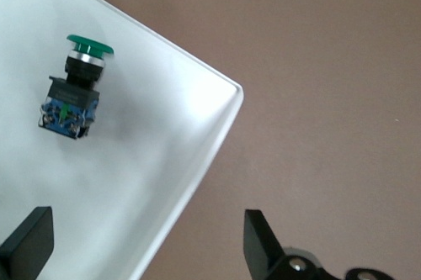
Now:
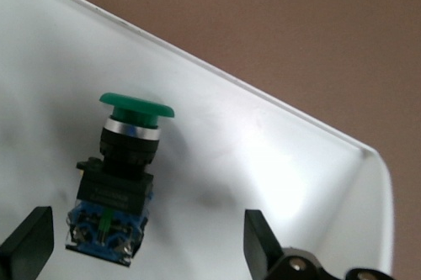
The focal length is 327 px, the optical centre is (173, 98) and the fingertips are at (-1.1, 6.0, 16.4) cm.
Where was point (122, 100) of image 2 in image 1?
[80, 39]
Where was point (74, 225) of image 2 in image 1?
[44, 114]
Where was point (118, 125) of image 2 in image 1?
[77, 54]
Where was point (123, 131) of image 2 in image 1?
[79, 58]
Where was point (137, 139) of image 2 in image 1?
[88, 63]
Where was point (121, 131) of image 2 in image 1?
[78, 58]
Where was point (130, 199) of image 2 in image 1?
[79, 98]
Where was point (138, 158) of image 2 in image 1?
[87, 75]
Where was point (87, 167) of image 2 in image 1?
[55, 78]
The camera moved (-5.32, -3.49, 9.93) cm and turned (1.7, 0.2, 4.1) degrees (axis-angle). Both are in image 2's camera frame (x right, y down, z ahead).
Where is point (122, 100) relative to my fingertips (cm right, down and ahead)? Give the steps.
Same point in image 1: (80, 39)
Lens distortion: small
With the camera's turn undone = (80, 39) rotated by (-1.7, -0.2, -4.1) degrees = (76, 56)
Disparity in x = 76 − 122 = -46 px
Pixels from centre = 76 − 173 = -97 px
Depth = (focal length × move right − pixels from centre × move ahead) ÷ disparity = (327 × (-5.32) − (-97) × 9.93) ÷ (-46) = (-1739.64 − (-963.21)) ÷ (-46) = -776.43 ÷ (-46) = 16.9 cm
Right of the camera = (x − centre x) × depth ÷ focal length = (122 − 173) × 16.9 ÷ 327 = -2.6 cm
Down from the camera = (y − centre y) × depth ÷ focal length = (100 − 98) × 16.9 ÷ 327 = 0.1 cm
Offset = (right, down, depth) − fingertips = (-2.6, 0.1, 16.9) − (-1.1, 6.0, 16.4) = (-1.5, -5.9, 0.5) cm
Is that point where the fingertips would close? no
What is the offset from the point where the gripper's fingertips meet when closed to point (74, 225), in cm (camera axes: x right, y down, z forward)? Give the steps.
Same point in image 1: (44, 114)
Lens distortion: small
With the camera's turn undone = (44, 114) rotated by (-1.7, -0.2, -4.1) degrees = (44, 133)
Disparity in y = 133 − 225 = -92 px
Pixels from centre = 133 − 98 = 35 px
Depth = (focal length × move down − pixels from centre × move ahead) ÷ disparity = (327 × (-3.49) − 35 × 9.93) ÷ (-92) = (-1141.23 − 347.55) ÷ (-92) = -1488.78 ÷ (-92) = 16.2 cm
Right of the camera = (x − centre x) × depth ÷ focal length = (74 − 173) × 16.2 ÷ 327 = -4.9 cm
Down from the camera = (y − centre y) × depth ÷ focal length = (225 − 98) × 16.2 ÷ 327 = 6.3 cm
Offset = (right, down, depth) − fingertips = (-4.9, 6.3, 16.2) − (-1.1, 6.0, 16.4) = (-3.8, 0.3, -0.2) cm
Is that point where the fingertips would close? maybe
